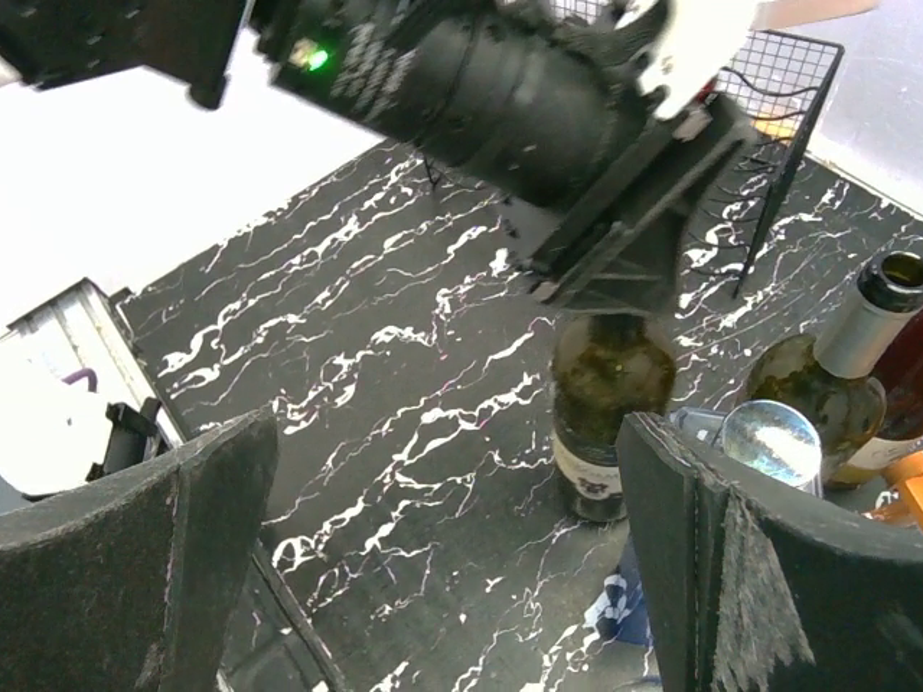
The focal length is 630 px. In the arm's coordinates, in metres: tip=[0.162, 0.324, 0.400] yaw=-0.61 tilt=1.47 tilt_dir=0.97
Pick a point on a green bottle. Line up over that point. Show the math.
Green bottle: at (814, 368)
Going straight down, the gripper lands at: (535, 663)
Error right in the image ≈ 0.165 m
Error up in the image ≈ 0.107 m
Image right, in the arm's axes = (cos(yaw), sin(yaw)) = (cos(-0.61), sin(-0.61)) = (0.820, -0.573)
Image up, in the arm's axes = (-sin(yaw), cos(yaw)) = (0.573, 0.820)
Move = error right × image right + error up × image up = 0.165 × (0.820, -0.573) + 0.107 × (0.573, 0.820) = (0.197, -0.007) m
Goal = tip + move = (0.162, 0.324) + (0.197, -0.007) = (0.359, 0.317) m
Length of the move = √(0.197² + (-0.007)²) = 0.197 m
Lined up already (within 0.02 m)? 0.197 ≥ 0.02, so no
